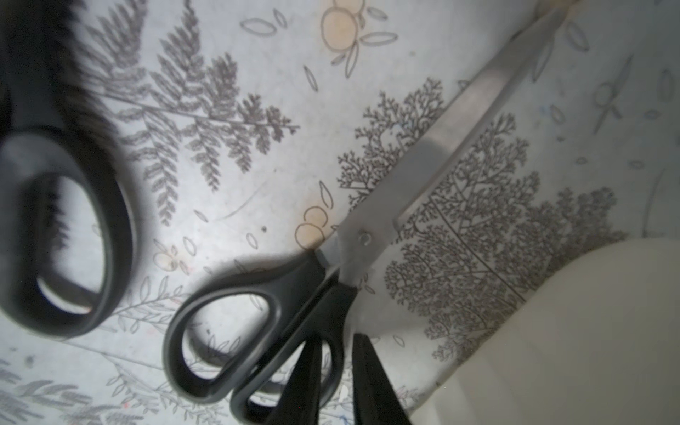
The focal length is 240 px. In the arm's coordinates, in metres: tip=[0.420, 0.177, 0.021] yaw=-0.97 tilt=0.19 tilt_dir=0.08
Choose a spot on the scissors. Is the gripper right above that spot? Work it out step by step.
Scissors: at (308, 289)
Spot straight below the gripper: (338, 348)
Gap right in the picture ≈ -0.011 m
Gap up in the picture ≈ 0.027 m
Picture right, in the arm's axes = (cos(yaw), sin(yaw)) = (cos(-0.97), sin(-0.97)) = (0.565, -0.825)
Picture up, in the arm's axes = (-sin(yaw), cos(yaw)) = (0.825, 0.565)
Move = gap right × picture right + gap up × picture up = -0.011 × (0.565, -0.825) + 0.027 × (0.825, 0.565) = (0.016, 0.024) m
Goal = tip + move = (0.420, 0.177) + (0.016, 0.024) = (0.436, 0.201) m
Length of the move = √(0.016² + 0.024²) = 0.029 m
Lined up (within 0.02 m)? 0.029 ≥ 0.02, so no
